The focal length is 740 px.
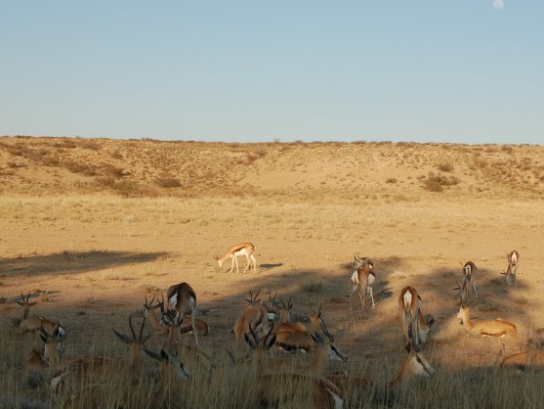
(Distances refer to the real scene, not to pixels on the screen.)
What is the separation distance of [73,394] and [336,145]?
73.1 meters

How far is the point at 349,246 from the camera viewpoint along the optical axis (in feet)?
82.8

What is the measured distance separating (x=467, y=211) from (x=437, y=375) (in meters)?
33.7

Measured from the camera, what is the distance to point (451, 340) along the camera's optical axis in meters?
12.2

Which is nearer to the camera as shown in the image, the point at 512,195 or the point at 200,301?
the point at 200,301

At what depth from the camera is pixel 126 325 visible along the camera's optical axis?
12.4 m

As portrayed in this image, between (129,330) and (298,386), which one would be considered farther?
(129,330)

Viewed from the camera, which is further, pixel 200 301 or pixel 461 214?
pixel 461 214

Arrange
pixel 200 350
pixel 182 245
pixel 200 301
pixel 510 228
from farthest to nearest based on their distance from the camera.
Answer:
pixel 510 228 → pixel 182 245 → pixel 200 301 → pixel 200 350

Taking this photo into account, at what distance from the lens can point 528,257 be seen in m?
22.8

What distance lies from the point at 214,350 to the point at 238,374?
3.74 metres

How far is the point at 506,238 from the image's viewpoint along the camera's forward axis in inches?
1126

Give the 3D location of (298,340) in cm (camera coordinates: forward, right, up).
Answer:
(1087, 39, -199)

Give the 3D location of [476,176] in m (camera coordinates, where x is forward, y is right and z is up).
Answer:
(62.40, 17.19, 2.34)

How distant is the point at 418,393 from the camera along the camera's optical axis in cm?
703

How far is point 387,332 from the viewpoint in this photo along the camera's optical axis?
494 inches

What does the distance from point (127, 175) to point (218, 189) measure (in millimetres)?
8828

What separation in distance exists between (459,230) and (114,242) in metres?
14.3

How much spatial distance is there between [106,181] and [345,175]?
20.8 m

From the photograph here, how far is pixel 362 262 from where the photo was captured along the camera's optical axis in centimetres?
1841

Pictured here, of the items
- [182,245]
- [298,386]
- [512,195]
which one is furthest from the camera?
[512,195]

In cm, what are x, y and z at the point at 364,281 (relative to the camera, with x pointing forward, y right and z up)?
(1448, 181, -150)

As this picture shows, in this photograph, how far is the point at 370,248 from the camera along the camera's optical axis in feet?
81.4
